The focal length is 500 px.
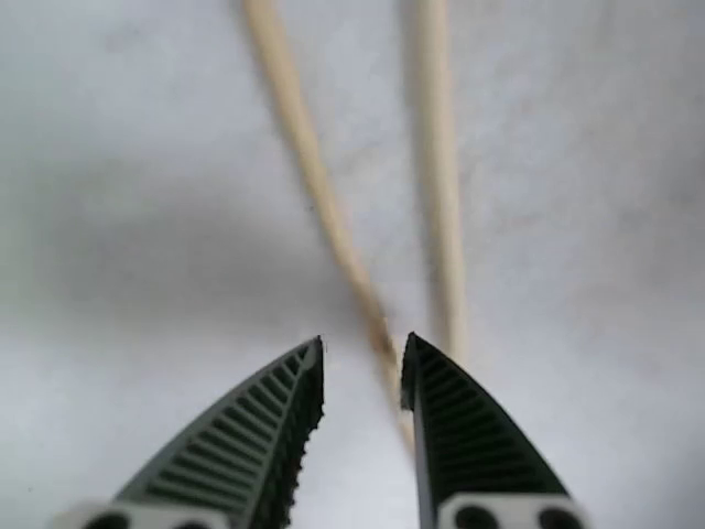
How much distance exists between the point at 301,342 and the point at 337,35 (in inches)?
2.98

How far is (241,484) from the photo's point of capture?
83 millimetres

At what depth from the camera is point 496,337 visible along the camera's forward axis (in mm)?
133

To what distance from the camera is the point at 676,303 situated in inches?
5.05

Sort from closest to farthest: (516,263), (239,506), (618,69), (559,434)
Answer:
(239,506)
(618,69)
(516,263)
(559,434)

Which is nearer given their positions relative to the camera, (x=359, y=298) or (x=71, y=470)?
(x=359, y=298)

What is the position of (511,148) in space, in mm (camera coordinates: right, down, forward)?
(35, -26, 110)

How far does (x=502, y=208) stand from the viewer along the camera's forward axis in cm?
11.6

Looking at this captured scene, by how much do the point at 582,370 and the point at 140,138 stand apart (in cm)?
12.7

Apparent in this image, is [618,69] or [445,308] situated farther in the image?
[445,308]

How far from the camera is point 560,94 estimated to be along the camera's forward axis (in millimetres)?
104

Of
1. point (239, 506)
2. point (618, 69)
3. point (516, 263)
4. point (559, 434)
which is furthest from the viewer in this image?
point (559, 434)

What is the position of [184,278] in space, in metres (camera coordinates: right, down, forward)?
(-0.042, 0.003, 0.125)

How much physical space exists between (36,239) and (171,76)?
53mm

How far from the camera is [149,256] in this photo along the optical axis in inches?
4.81

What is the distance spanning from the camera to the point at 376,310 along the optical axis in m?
0.13

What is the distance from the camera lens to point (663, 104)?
10.5 centimetres

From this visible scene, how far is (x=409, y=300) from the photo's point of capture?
128 mm

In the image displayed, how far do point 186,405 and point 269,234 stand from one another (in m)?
0.06

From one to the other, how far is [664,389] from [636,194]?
0.06 meters

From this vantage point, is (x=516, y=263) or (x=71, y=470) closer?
(x=516, y=263)

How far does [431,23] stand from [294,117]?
33 millimetres

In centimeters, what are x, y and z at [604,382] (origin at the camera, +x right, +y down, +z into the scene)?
(7.1, 3.3, 14.0)
